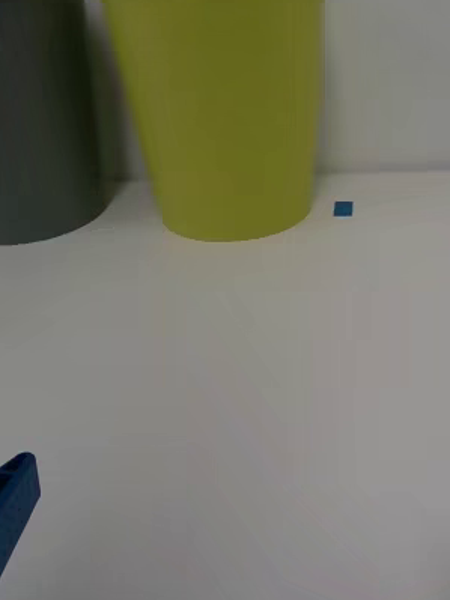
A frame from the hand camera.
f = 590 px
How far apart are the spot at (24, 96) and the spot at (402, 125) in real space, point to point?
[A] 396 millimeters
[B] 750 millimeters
[A] 396 millimeters
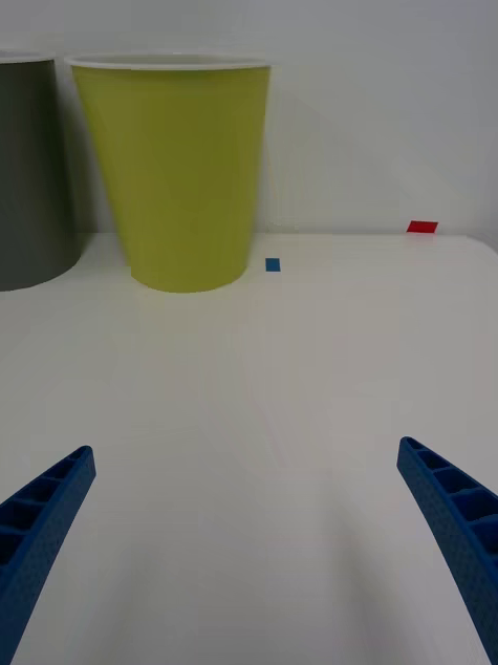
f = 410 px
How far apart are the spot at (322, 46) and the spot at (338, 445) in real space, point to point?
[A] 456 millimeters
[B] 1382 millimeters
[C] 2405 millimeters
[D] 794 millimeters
[A] 456 millimeters
